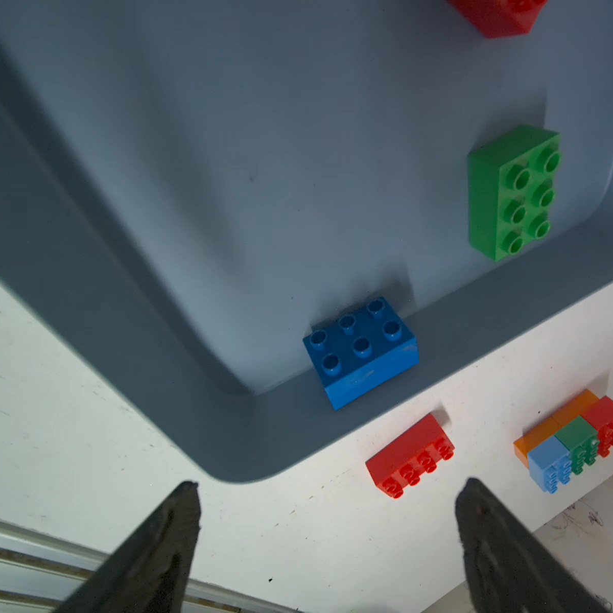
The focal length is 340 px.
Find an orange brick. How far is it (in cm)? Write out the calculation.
Position in the image: (547, 428)
Opposite edges: (519, 457), (551, 419)
Span in pixels = sqrt((551 - 519)^2 + (457 - 419)^2) = 50 px
True span ≈ 5.1 cm
Distance = focal length * true span / span in pixels = 340 * 5.1 / 50 = 34.7 cm
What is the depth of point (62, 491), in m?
0.172
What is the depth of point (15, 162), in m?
0.096
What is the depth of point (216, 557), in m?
0.259
